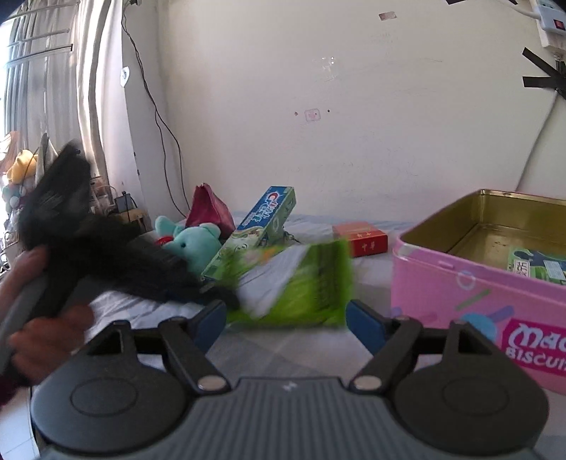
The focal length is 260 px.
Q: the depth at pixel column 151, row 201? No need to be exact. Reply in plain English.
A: The camera sees pixel column 151, row 201 at a depth of 768 mm.
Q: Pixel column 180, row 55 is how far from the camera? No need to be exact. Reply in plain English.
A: The distance between the lens and pixel column 180, row 55 is 604 mm.
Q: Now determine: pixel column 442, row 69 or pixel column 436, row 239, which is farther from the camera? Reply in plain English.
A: Of the pair pixel column 442, row 69 and pixel column 436, row 239, the one farther out is pixel column 442, row 69.
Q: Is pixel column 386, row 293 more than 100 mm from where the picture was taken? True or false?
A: True.
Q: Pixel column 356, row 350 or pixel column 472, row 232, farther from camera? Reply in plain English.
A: Depth comparison of pixel column 356, row 350 and pixel column 472, row 232: the farther is pixel column 472, row 232.
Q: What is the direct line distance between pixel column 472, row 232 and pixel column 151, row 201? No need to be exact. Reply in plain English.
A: Straight-line distance, pixel column 472, row 232 to pixel column 151, row 201: 860 mm.
